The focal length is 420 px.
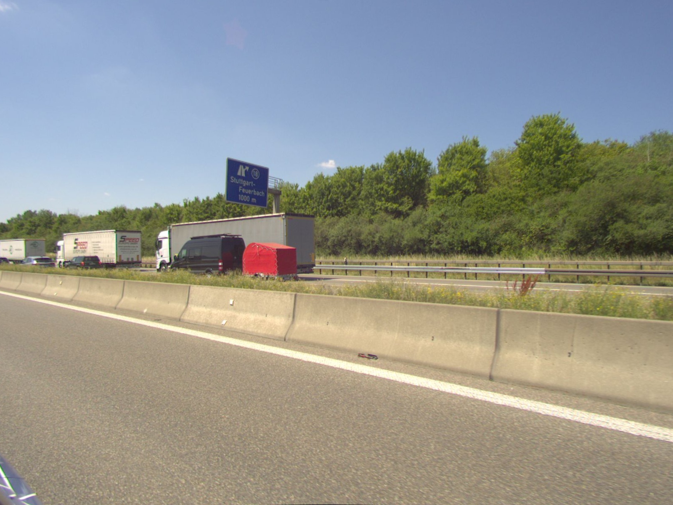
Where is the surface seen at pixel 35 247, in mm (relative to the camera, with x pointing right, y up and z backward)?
(-43316, 684, -59260)

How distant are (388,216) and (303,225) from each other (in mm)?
25725

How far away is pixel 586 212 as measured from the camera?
100 ft

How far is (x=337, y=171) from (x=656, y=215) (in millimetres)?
35658

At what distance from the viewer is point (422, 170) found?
161ft

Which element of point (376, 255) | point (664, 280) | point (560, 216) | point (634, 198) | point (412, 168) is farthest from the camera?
point (412, 168)

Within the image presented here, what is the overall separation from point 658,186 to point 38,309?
116 feet

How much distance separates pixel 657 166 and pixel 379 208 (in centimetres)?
2419

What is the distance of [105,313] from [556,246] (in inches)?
1219

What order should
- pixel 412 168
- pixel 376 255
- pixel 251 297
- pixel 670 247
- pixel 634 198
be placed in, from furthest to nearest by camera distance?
pixel 412 168 → pixel 376 255 → pixel 634 198 → pixel 670 247 → pixel 251 297

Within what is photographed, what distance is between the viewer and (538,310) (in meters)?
5.80

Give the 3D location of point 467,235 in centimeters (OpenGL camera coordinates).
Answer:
(1073, 141, -3476)

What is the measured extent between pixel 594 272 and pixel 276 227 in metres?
17.3

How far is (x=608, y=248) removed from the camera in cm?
2984

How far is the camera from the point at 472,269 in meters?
25.2

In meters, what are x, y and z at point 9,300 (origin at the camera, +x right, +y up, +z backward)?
(-11.78, -1.67, -14.82)

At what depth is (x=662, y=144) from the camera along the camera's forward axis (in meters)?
37.0

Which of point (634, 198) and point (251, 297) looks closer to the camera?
point (251, 297)

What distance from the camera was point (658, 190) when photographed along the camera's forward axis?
29.0 meters

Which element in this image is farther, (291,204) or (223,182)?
(291,204)

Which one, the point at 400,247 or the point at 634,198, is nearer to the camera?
the point at 634,198

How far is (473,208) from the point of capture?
1504 inches

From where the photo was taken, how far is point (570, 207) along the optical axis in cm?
3236
